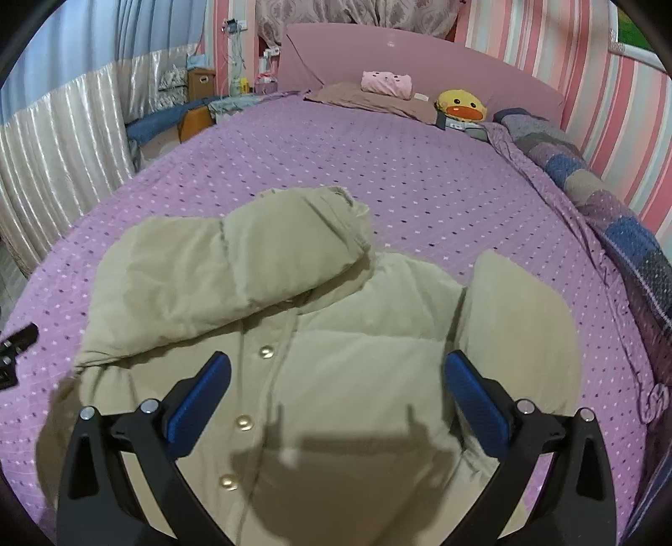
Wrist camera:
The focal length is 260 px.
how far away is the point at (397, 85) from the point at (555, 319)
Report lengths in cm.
143.8 cm or so.
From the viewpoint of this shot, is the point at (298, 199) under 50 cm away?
yes
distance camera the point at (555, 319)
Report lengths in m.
About 0.214 m from the camera.
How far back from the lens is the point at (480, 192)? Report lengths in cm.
Its depth is about 62.5 cm.
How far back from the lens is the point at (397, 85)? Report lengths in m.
The depth is 1.124 m.
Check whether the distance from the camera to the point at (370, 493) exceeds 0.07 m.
yes
